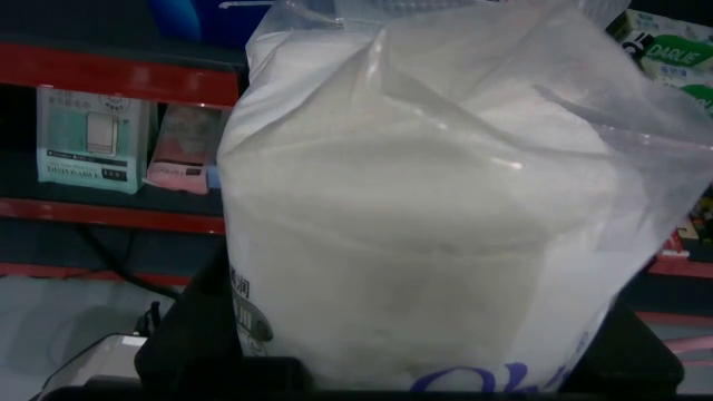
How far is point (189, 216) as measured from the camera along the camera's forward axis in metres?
0.737

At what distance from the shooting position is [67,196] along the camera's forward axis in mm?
697

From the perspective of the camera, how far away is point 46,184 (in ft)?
2.292

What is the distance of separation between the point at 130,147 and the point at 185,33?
44.2 cm

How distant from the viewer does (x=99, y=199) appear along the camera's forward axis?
2.321 feet

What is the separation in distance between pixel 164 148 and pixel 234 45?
47.2 cm

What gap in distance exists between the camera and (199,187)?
731 millimetres

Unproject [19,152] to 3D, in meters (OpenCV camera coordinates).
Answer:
(-0.657, -0.097, 0.712)

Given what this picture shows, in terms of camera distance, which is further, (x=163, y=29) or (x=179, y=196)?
(x=179, y=196)

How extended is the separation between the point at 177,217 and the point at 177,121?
0.204 m

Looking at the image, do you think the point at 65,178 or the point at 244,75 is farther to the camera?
the point at 65,178

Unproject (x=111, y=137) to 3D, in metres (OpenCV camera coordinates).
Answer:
(-0.462, -0.122, 0.690)

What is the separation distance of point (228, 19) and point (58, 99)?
0.544 m

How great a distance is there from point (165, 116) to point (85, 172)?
0.608 feet

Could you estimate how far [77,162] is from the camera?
69.0 centimetres

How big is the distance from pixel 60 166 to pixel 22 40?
17.31 inches

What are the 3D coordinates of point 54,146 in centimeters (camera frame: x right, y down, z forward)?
(-56.3, -10.3, 67.9)

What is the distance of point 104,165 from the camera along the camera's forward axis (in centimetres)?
69.7

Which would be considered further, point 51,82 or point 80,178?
point 80,178

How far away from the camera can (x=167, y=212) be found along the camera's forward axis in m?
0.728

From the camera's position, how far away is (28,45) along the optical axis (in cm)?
33.8
